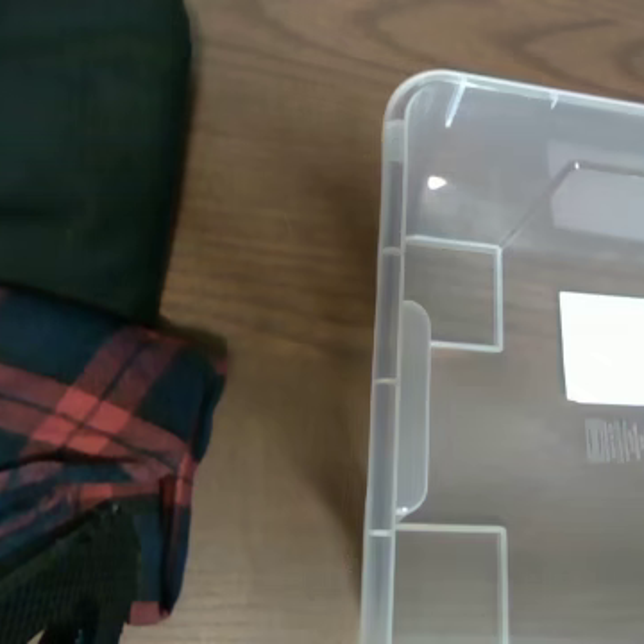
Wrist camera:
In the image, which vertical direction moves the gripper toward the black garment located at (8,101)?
up
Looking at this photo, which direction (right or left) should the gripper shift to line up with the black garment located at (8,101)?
left
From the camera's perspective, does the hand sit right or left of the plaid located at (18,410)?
right
